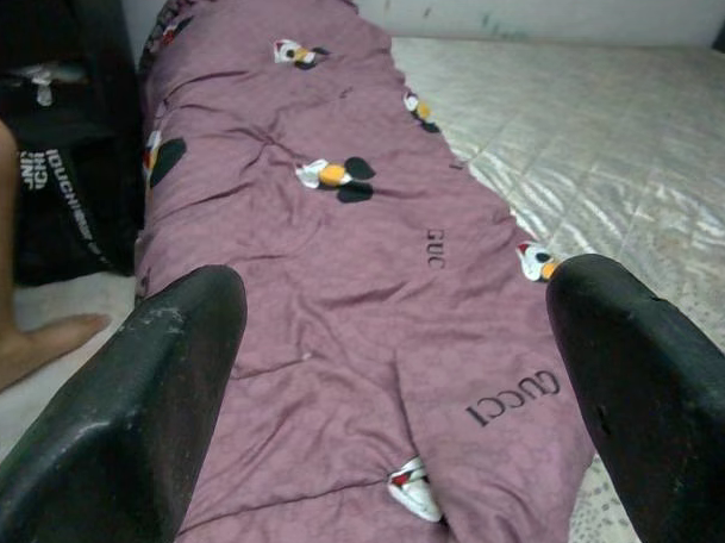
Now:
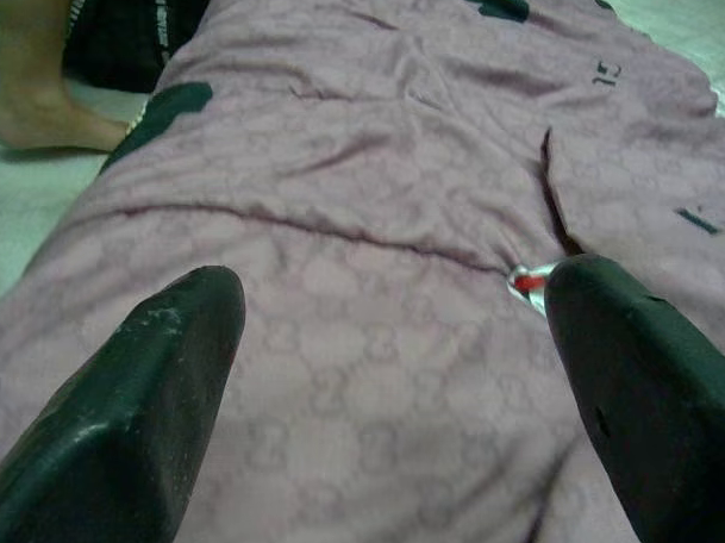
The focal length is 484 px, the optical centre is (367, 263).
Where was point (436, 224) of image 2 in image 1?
[340, 471]
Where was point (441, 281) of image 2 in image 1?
[349, 512]
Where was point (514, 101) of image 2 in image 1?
[373, 313]
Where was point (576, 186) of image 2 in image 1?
[416, 396]
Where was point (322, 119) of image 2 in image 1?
[257, 402]
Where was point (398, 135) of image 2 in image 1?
[305, 394]
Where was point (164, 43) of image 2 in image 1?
[89, 237]
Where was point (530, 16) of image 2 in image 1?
[374, 191]
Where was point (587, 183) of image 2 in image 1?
[421, 392]
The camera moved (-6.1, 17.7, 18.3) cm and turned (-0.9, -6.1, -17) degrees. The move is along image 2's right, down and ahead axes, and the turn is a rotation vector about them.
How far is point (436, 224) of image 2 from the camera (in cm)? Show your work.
Same point in image 1: (340, 471)
Lens distortion: small
Corrected for the turn = (340, 471) rotated by (0.9, 6.1, 17) degrees = (333, 452)
Shift in y = 452 − 224 = 228 px
Pixels from centre = 452 − 263 = 189 px
Depth = (focal length × move down − pixels from centre × move ahead) / shift = (484 × 17.7 − 189 × 18.3) / 228 = (8566.8 − 3458.7) / 228 = 5108.1 / 228 = 22.4 cm
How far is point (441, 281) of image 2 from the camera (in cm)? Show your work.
Same point in image 1: (349, 512)
Lens distortion: small
Corrected for the turn = (349, 512) rotated by (0.9, 6.1, 17) degrees = (330, 493)
Shift in y = 493 − 281 = 212 px
Pixels from centre = 493 − 263 = 230 px
Depth = (focal length × move down − pixels from centre × move ahead) / shift = (484 × 17.7 − 230 × 18.3) / 212 = (8566.8 − 4209) / 212 = 4357.8 / 212 = 20.6 cm
